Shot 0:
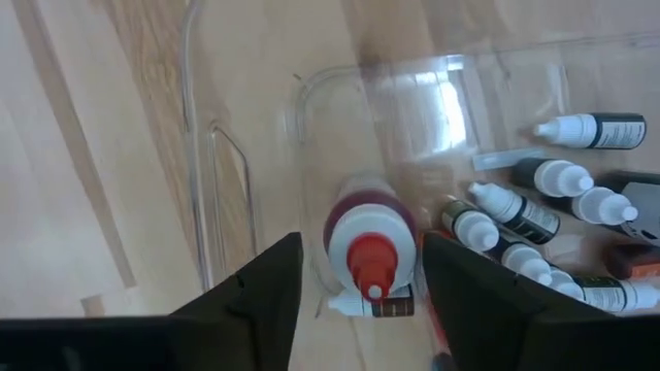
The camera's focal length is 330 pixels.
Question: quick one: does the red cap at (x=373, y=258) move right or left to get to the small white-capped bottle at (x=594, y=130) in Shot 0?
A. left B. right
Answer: B.

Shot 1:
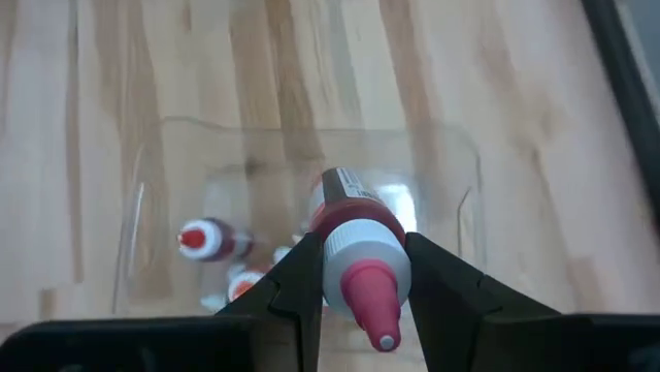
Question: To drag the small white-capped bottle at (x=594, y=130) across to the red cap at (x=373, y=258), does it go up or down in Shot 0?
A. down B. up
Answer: A.

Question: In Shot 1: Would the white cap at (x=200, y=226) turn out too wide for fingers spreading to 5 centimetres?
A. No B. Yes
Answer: A.

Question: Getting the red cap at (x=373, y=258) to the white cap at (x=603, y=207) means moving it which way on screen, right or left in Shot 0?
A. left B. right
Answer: B.

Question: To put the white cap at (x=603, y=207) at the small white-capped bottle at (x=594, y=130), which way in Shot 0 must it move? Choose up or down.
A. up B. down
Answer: A.

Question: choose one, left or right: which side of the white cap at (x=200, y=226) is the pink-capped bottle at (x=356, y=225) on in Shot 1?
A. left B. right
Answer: B.

